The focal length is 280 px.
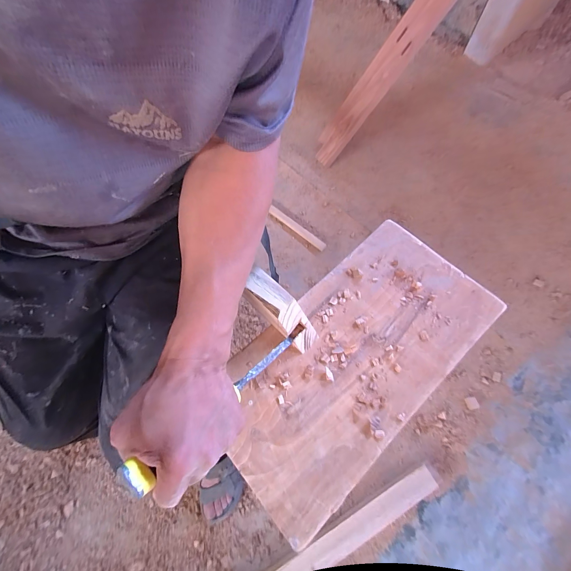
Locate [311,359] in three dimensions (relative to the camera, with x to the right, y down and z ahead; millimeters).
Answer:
(40, 113, 423)

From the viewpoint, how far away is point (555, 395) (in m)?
0.791

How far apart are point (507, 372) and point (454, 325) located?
2.136 feet

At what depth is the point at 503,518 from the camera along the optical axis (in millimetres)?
656

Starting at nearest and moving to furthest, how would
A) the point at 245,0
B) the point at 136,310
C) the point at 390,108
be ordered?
the point at 245,0 → the point at 136,310 → the point at 390,108

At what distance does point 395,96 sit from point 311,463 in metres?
1.808

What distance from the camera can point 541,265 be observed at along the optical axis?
1060mm

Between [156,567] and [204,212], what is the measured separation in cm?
90.2

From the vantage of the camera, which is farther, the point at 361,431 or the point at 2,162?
the point at 361,431

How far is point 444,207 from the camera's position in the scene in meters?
1.170

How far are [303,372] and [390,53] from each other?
4.516ft

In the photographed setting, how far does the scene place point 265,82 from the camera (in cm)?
18.9

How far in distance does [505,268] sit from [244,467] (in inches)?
45.96

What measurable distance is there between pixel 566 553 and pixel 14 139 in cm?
113.0

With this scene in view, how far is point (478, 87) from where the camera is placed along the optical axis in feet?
5.059

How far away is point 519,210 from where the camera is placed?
1139mm

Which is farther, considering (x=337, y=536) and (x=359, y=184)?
(x=359, y=184)

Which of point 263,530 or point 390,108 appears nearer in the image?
point 263,530

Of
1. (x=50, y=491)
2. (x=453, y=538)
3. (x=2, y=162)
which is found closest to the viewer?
(x=2, y=162)

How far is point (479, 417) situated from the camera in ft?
2.639

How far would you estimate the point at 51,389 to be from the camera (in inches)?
14.98

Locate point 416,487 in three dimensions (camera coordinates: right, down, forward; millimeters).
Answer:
(326, 503, 690)

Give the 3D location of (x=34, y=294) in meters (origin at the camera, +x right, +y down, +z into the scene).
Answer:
(-0.326, 0.012, 0.360)
